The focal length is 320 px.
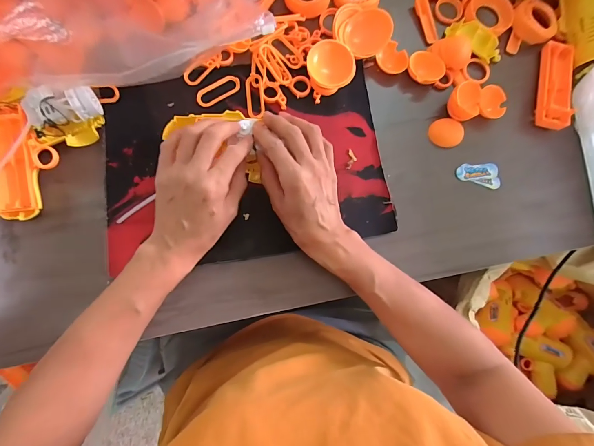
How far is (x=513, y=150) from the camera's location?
0.405 meters

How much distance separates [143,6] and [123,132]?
0.147 metres

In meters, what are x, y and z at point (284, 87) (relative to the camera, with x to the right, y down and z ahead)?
(-0.016, -0.160, 0.380)

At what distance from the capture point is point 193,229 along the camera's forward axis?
0.288m

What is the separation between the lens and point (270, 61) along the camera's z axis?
380mm

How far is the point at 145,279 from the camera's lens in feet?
0.914

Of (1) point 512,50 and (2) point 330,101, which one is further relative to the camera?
(1) point 512,50

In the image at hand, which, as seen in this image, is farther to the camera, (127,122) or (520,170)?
(520,170)

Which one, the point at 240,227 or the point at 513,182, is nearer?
the point at 240,227

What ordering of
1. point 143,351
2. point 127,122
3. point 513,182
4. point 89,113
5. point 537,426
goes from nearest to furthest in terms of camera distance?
1. point 537,426
2. point 89,113
3. point 127,122
4. point 513,182
5. point 143,351

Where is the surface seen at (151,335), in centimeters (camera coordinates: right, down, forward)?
(-14.0, 10.8, 29.5)

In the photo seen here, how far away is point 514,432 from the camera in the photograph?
23.8 cm

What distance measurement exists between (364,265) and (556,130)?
30.7cm

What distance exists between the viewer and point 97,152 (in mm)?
347

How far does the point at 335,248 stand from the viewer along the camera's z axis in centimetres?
31.3

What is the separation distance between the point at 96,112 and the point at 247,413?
32.8 centimetres

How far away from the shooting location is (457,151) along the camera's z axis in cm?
40.1

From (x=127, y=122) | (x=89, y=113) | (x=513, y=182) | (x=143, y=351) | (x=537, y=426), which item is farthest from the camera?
(x=143, y=351)

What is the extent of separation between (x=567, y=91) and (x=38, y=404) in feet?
2.078

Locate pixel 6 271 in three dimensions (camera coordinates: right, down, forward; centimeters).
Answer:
(-31.2, 5.2, 32.3)

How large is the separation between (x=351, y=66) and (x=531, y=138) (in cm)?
24.2

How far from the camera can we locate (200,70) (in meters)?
0.375

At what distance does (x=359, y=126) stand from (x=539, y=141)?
22.6 cm
